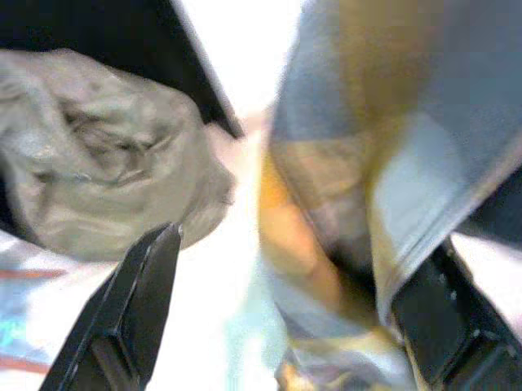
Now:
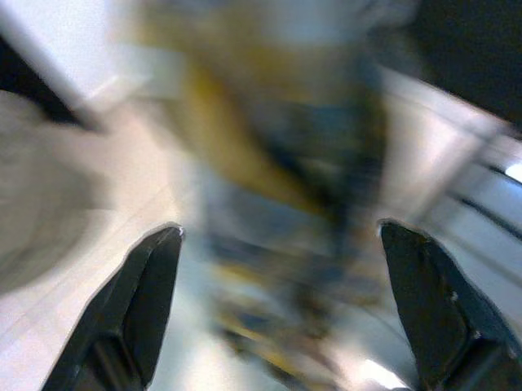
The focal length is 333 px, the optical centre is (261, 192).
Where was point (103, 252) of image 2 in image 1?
[223, 244]
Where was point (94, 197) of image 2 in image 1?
[225, 192]
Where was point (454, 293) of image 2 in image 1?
on the gripper
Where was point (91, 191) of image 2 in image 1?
[223, 187]
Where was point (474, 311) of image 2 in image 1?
on the gripper
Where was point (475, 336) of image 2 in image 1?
on the gripper
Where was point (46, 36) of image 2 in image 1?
[217, 49]
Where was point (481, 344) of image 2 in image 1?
on the gripper
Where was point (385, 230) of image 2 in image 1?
on the gripper
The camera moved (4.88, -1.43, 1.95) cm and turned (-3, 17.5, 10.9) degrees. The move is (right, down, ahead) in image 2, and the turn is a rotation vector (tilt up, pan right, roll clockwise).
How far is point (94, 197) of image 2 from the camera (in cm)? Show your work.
In image 1: (225, 192)
Lens distortion: small
Corrected for the turn = (225, 192) rotated by (3, -17.5, -10.9) degrees = (115, 191)
Shift in x = 115 - 94 = 21 px
Pixels from centre = 115 - 261 = -146 px
Depth = (focal length * move right - pixels from centre * move ahead) / shift = (333 * 4.88 - (-146) * 1.95) / 21 = (1625.04 - (-284.7)) / 21 = 1909.74 / 21 = 90.9 cm
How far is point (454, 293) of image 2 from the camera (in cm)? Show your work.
In image 1: it moves with the camera, so can't triangulate
Depth: about 7.3 cm
